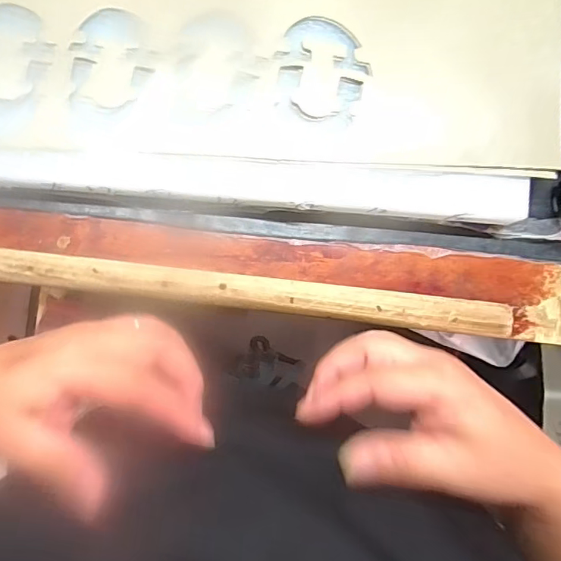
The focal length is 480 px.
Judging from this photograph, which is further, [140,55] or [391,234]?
[391,234]

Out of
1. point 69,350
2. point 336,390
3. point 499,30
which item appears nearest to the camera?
point 69,350

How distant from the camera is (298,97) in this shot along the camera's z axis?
0.452 meters

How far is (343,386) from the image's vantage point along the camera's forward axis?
26.3 cm

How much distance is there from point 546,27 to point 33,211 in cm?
51.6

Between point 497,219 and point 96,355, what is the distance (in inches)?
15.66

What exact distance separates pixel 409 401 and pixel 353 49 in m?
0.346

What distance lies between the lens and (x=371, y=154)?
1.522ft

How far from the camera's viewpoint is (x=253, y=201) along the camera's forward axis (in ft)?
1.497

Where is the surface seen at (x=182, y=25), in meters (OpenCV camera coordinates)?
(-0.094, -0.240, 0.441)

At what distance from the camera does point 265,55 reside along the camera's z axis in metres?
0.448

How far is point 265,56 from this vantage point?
448mm

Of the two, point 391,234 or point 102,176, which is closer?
point 102,176

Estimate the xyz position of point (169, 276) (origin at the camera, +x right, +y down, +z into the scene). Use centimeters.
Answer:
(-10.8, -0.4, 44.2)

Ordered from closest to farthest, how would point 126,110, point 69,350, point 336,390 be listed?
point 69,350 < point 336,390 < point 126,110

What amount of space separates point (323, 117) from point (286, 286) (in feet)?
0.525

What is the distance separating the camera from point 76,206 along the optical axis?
0.448 meters

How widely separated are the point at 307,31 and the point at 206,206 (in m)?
0.184

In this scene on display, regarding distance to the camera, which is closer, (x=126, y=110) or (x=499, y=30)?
(x=126, y=110)

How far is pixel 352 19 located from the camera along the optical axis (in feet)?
1.521

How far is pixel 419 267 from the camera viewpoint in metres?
0.496

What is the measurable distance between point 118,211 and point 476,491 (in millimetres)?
371

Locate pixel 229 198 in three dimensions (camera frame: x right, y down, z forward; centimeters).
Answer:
(-5.1, -7.8, 45.1)
